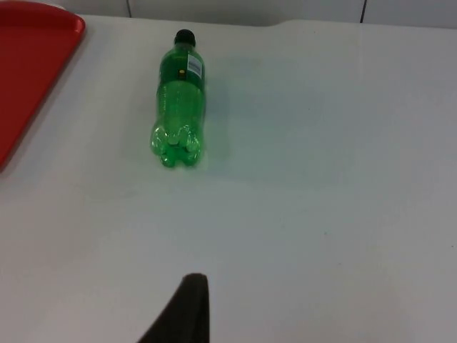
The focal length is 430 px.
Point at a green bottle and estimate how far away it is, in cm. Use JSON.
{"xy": [176, 136], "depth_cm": 49.0}
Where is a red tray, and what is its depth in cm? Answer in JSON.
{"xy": [40, 35], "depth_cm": 71.3}
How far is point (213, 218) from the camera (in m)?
0.47
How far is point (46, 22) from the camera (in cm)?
72.2
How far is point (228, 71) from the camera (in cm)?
64.3
